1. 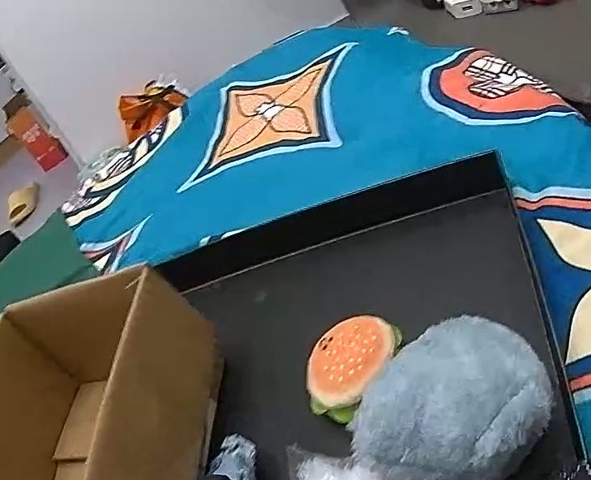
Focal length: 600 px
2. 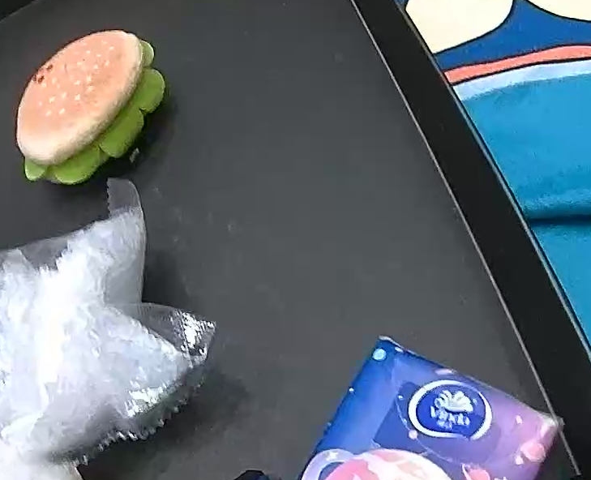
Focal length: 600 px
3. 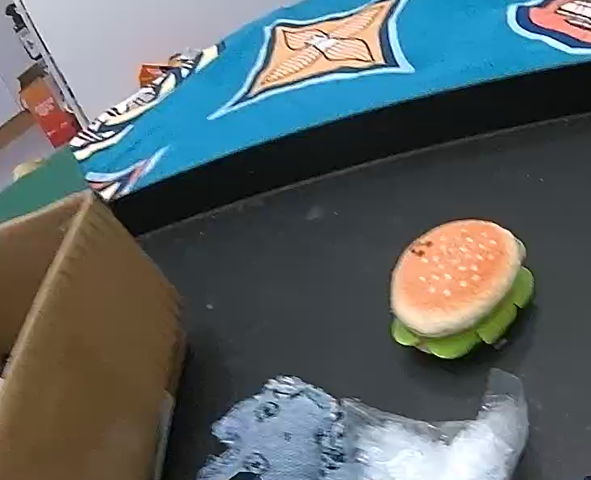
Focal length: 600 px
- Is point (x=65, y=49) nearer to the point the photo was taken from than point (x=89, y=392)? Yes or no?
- No.
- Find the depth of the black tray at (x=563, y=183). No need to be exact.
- Measured from the camera, the black tray at (x=563, y=183) is 270 millimetres away.
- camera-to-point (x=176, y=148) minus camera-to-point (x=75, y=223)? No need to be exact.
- In this image, point (x=176, y=148) is behind point (x=75, y=223) by roughly 275 millimetres.
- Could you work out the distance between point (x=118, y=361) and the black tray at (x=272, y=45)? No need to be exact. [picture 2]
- The Euclidean distance from point (x=118, y=361) to the black tray at (x=272, y=45) measures 135 millimetres.
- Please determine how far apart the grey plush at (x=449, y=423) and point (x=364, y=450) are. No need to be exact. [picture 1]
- From the grey plush at (x=449, y=423) to point (x=364, y=450) it is 40 millimetres.
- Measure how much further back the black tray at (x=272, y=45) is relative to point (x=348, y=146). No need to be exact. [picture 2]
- The depth of the black tray at (x=272, y=45) minus the depth of point (x=348, y=146) comes out to 30 millimetres.
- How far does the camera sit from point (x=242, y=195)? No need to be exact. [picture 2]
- From where the picture was taken, point (x=242, y=195) is about 193 millimetres away.
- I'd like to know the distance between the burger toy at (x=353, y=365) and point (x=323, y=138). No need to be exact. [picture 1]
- The actual distance between the burger toy at (x=353, y=365) and point (x=323, y=138) is close to 286 millimetres.
